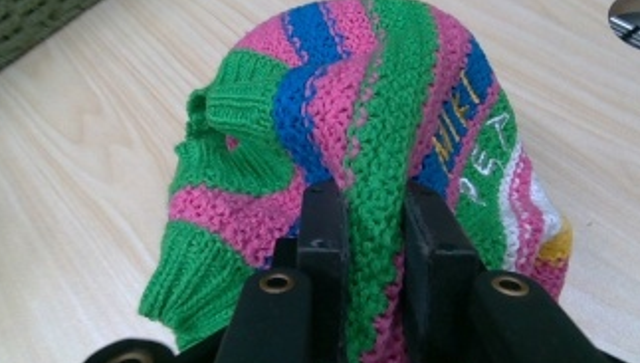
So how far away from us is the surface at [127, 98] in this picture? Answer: approximately 278 mm
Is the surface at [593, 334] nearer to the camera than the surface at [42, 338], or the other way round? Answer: the surface at [593, 334]
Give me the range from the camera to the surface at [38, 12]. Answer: approximately 303 mm
